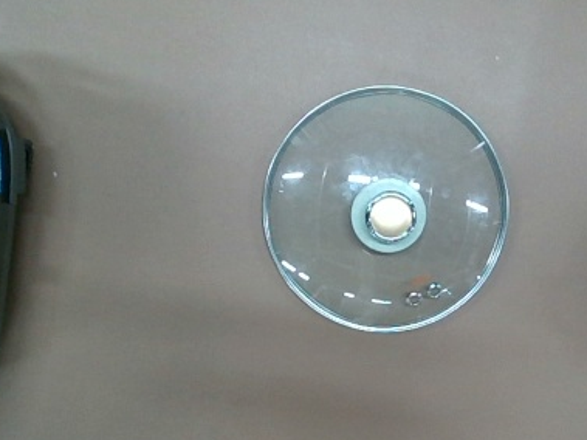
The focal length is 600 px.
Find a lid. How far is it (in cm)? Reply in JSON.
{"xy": [384, 200], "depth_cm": 55.2}
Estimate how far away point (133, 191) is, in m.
0.583
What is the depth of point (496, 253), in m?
0.597
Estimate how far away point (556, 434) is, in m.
0.628
